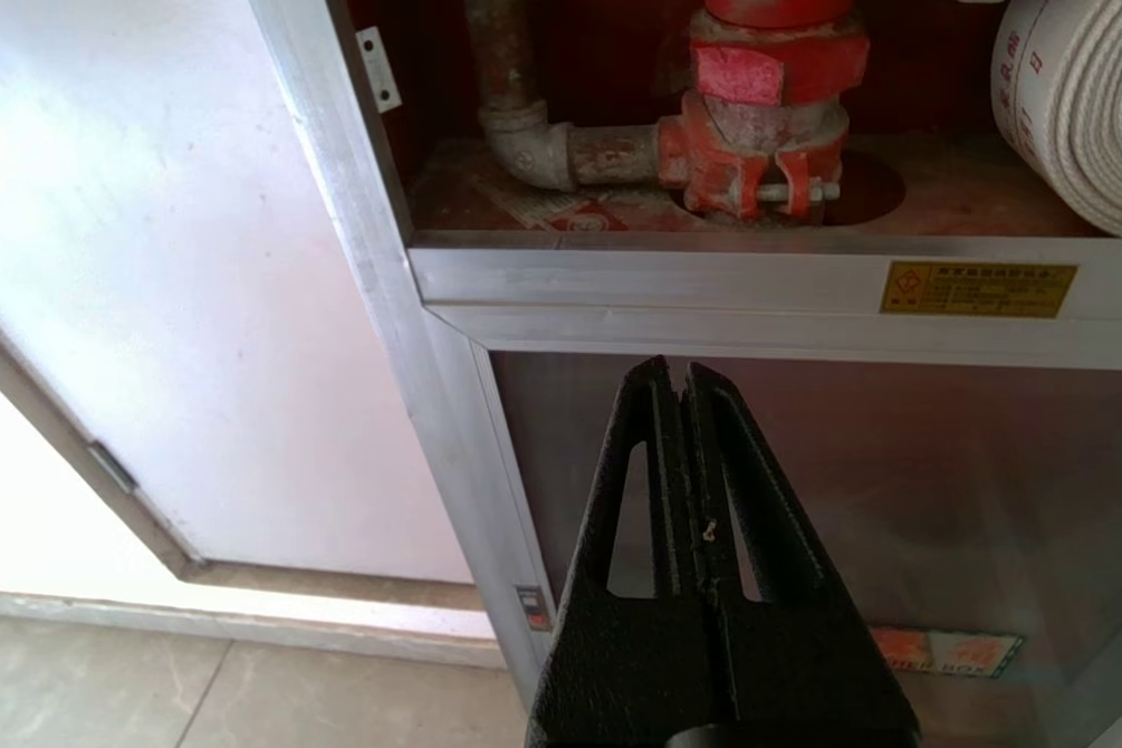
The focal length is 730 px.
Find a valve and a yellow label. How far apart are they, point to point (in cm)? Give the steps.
Valve: at (768, 99), depth ≈ 35.3 cm
Yellow label: at (976, 288), depth ≈ 36.6 cm
Offset in the image plane ≈ 14.1 cm
Depth offset = 36.6 - 35.3 = 1.3 cm
Total distance = √(offset in the image plane² + depth offset²) = √(14.1² + 1.3²) = 14.2 cm
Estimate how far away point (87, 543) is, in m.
1.110
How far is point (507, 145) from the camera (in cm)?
41.8
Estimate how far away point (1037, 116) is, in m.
0.344
